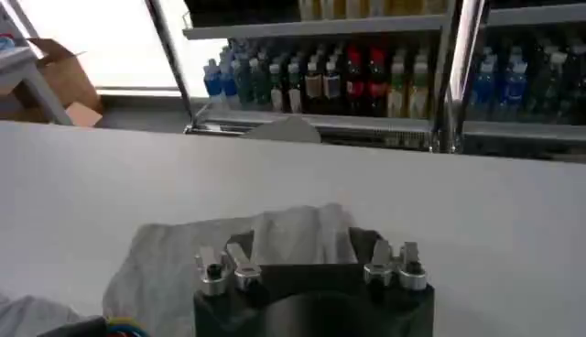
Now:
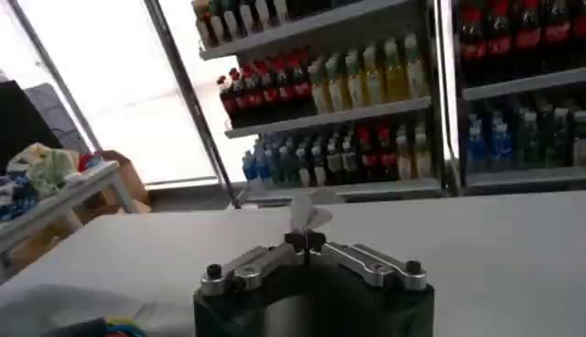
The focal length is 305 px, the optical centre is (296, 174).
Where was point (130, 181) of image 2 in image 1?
[72, 81]
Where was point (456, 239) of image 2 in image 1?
[501, 236]
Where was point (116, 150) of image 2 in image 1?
[55, 39]
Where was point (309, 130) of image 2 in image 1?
[289, 41]
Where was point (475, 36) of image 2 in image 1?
out of view
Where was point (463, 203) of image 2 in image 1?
[510, 171]
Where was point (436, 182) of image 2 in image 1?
[427, 125]
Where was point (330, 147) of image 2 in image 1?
[311, 67]
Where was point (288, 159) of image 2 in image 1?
[259, 76]
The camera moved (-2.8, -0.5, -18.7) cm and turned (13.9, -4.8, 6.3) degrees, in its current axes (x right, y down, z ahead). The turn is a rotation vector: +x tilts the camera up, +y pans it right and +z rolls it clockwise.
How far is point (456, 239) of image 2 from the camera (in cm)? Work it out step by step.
Same point in image 1: (501, 236)
Lens distortion: small
Without the rotation = (501, 236) rotated by (-13.9, 4.8, -6.3) degrees = (570, 297)
Parallax in x = 570 - 456 = 114 px
Pixels from centre = 570 - 296 = 274 px
Depth = (focal length * move right - pixels from centre * move ahead) / parallax = (305 * (-2.8) - 274 * (-18.7)) / 114 = (-854 - (-5123.8)) / 114 = 4269.8 / 114 = 37.5 cm
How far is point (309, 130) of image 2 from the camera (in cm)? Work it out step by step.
Same point in image 1: (289, 41)
Lens distortion: small
Without the rotation = (289, 41) rotated by (-13.9, 4.8, -6.3) degrees = (305, 122)
Parallax in y = 122 - 130 = -8 px, too small to triangulate
Estimated depth ~ 150.8 cm
